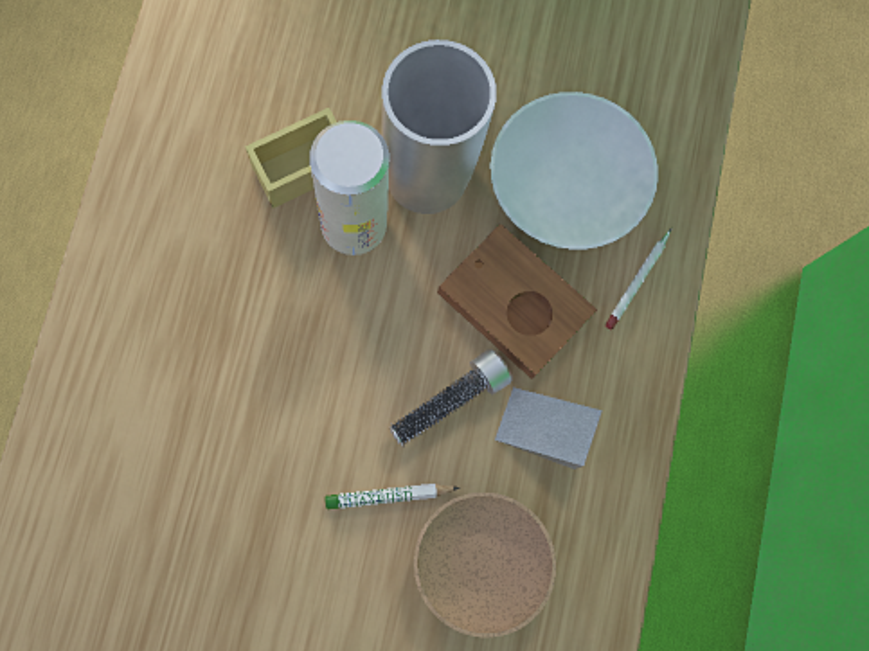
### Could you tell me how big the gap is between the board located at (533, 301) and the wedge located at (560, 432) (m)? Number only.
0.011

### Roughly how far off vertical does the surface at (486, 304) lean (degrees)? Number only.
90

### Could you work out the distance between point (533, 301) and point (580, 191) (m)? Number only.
0.102

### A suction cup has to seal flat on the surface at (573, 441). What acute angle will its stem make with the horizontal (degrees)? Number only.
65

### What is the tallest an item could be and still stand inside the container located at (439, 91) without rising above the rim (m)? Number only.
0.132

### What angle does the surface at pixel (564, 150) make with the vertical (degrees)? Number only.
90

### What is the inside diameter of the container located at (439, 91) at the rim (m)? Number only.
0.068

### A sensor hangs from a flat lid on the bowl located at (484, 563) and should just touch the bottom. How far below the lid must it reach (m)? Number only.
0.026

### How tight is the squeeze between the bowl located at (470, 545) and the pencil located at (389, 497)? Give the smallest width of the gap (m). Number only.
0.014

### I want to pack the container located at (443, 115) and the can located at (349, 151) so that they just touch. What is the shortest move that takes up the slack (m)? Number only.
0.009

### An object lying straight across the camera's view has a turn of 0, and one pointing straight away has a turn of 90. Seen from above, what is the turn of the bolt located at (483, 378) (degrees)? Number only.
35

